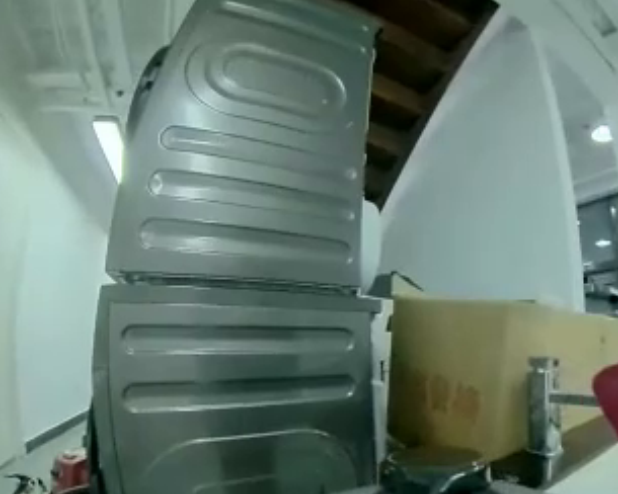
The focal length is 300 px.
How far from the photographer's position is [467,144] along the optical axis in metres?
1.530

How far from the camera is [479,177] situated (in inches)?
54.90

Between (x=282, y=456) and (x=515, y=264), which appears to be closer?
(x=282, y=456)

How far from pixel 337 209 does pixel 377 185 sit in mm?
1516

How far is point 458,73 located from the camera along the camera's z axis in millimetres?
1583

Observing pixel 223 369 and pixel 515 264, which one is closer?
pixel 223 369

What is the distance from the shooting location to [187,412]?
48.7cm

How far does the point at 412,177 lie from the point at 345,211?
1.501 metres

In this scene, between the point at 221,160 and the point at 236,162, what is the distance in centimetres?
2.7

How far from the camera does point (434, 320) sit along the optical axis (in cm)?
67.0

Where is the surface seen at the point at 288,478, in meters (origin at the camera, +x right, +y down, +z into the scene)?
(-0.070, 0.416, 0.482)

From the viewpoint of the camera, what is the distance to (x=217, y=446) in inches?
18.81

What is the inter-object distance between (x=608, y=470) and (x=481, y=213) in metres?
1.289

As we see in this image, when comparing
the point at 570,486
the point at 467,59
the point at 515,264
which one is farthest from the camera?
the point at 467,59

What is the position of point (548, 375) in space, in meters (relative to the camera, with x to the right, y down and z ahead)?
(0.365, 0.189, 0.345)

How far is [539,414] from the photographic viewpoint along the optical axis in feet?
1.093

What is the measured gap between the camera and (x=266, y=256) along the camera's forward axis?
1.960 feet

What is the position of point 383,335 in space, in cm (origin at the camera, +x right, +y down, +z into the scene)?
(26.2, 31.7, 106.8)

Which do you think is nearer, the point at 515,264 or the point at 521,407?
the point at 521,407

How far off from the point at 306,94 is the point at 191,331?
54.7 cm

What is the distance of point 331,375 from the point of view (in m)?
0.562

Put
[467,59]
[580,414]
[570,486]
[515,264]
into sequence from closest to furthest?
[570,486]
[580,414]
[515,264]
[467,59]

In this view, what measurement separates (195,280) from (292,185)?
25.7cm
